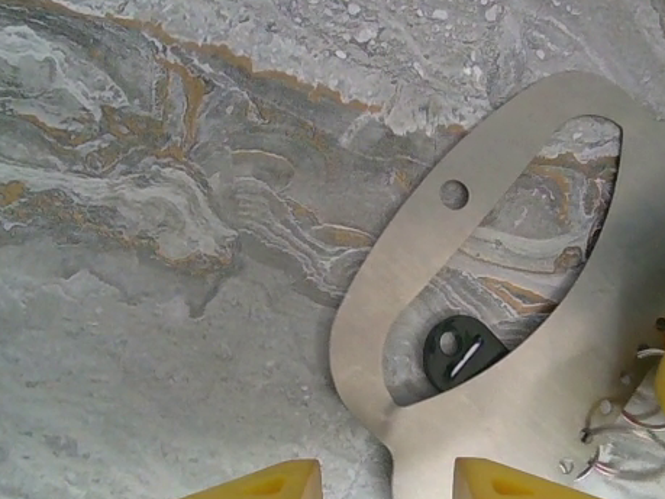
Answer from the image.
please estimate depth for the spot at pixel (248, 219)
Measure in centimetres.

14.8 cm

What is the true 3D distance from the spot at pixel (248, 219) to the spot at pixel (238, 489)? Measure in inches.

3.2 in

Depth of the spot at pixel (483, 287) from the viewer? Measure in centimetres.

15.5 cm

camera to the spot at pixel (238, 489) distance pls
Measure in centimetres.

7.9 cm

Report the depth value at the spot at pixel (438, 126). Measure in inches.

6.2 in

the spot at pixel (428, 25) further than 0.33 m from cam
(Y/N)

N

